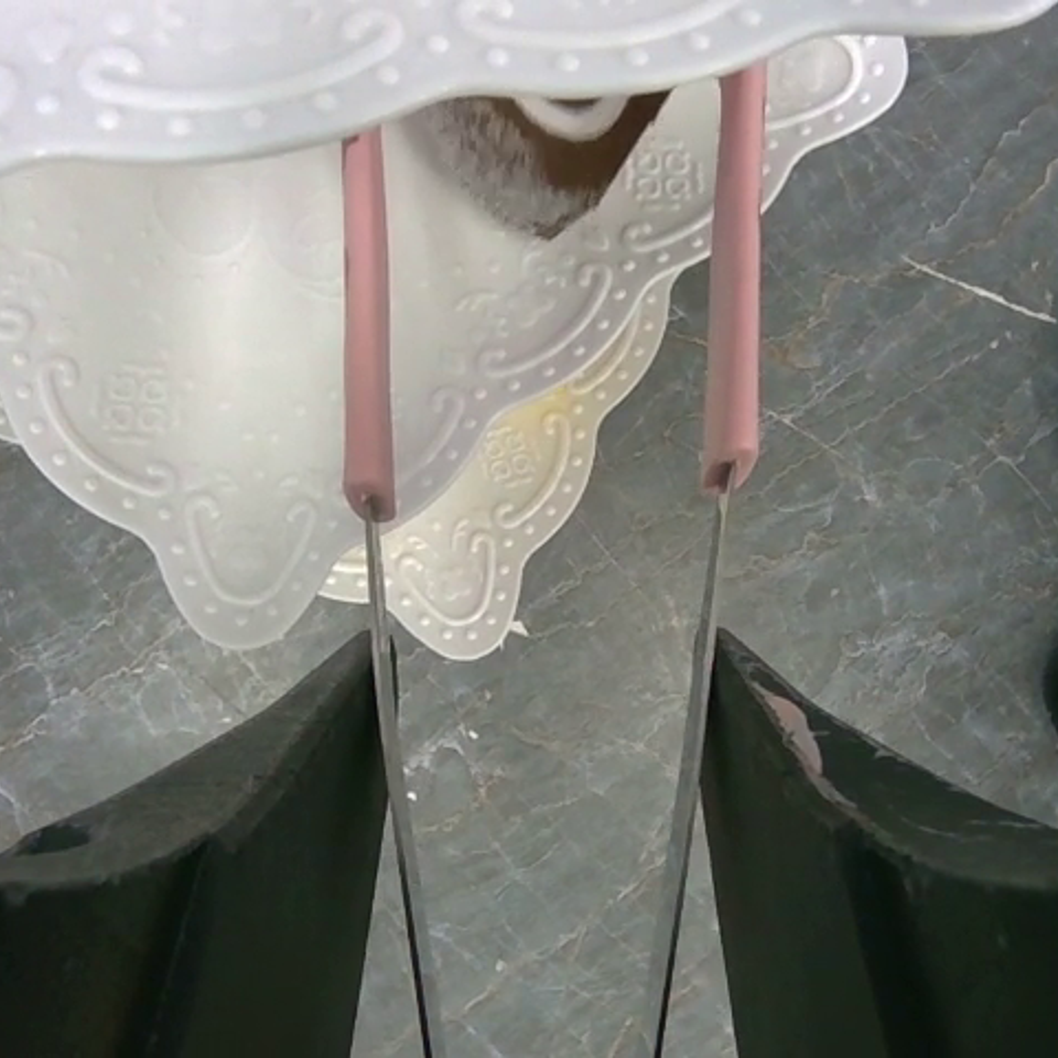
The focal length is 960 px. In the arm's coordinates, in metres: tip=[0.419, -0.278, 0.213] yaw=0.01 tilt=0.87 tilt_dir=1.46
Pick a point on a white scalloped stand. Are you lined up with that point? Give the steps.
White scalloped stand: at (115, 285)
Going straight down, the gripper lands at: (477, 575)
Gap right in the image ~ -0.079 m
Gap up in the image ~ 0.069 m
Image right, in the arm's axes = (cos(yaw), sin(yaw)) = (cos(0.01), sin(0.01)) = (1.000, 0.010)
Image up, in the arm's axes = (-sin(yaw), cos(yaw)) = (-0.010, 1.000)
Move = gap right * image right + gap up * image up = -0.079 * (1.000, 0.010) + 0.069 * (-0.010, 1.000) = (-0.080, 0.068) m
Goal = tip + move = (0.419, -0.278) + (-0.080, 0.068) = (0.339, -0.210) m
Length of the move = sqrt((-0.080)**2 + 0.068**2) = 0.105 m
Lined up (within 0.02 m)? 0.105 >= 0.02, so no
